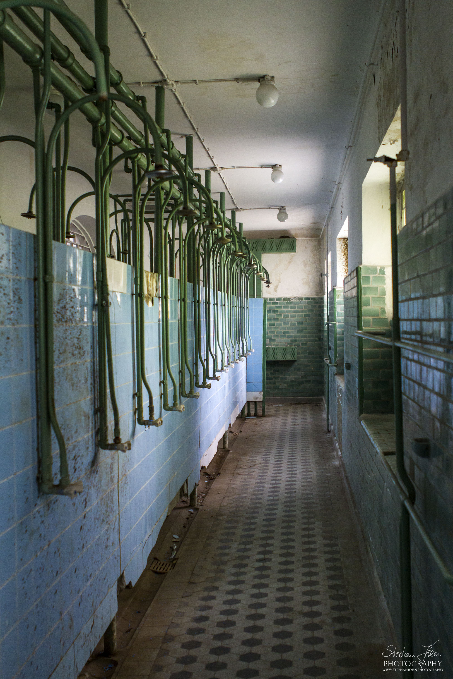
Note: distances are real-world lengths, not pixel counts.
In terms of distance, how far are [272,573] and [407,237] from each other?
2360mm

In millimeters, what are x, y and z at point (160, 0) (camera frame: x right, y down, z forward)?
(-348, -1785, 2600)

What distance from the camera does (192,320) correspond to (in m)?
4.27

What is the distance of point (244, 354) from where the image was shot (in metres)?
7.66

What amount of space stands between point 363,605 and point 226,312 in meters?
3.89

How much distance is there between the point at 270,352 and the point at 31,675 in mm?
9091

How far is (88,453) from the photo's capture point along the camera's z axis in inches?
84.2

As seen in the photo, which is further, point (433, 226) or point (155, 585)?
point (155, 585)

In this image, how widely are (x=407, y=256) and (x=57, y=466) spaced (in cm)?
167

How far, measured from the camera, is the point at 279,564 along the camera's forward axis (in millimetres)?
3430

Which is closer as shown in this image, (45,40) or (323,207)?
(45,40)

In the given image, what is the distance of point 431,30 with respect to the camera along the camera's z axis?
5.82ft

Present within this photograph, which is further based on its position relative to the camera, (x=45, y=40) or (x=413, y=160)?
(x=413, y=160)

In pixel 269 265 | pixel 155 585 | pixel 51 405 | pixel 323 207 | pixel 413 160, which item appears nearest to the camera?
pixel 51 405

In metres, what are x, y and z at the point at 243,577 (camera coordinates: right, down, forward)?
(0.11, 1.58, 3.27)

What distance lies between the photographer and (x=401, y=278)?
7.61 ft

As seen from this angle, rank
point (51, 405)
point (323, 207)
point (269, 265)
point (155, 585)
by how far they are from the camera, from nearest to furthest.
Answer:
point (51, 405)
point (155, 585)
point (323, 207)
point (269, 265)

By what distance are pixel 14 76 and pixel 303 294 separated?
306 inches

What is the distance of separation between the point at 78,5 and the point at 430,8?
184 cm

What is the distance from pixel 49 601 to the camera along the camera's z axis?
5.72 feet

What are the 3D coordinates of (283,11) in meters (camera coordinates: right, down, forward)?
(0.31, -1.82, 2.74)

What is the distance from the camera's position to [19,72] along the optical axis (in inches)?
131

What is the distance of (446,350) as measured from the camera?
160cm
